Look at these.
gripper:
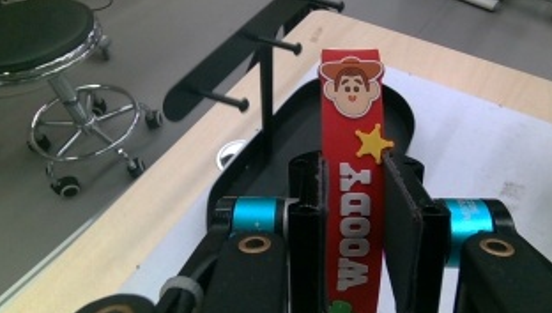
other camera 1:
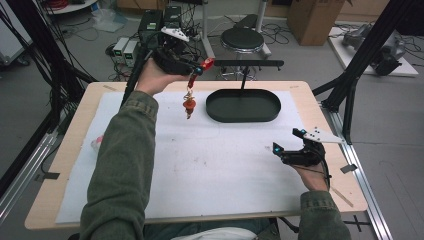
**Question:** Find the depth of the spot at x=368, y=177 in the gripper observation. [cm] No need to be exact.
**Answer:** Approx. 10 cm

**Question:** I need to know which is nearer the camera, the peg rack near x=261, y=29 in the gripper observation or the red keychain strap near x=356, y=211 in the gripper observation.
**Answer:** The red keychain strap

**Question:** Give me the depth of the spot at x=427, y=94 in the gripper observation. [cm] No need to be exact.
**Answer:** Approx. 50 cm

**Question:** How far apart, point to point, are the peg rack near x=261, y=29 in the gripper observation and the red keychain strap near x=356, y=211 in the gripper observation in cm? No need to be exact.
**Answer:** Approx. 22 cm

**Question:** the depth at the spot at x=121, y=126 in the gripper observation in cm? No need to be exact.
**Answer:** Approx. 138 cm

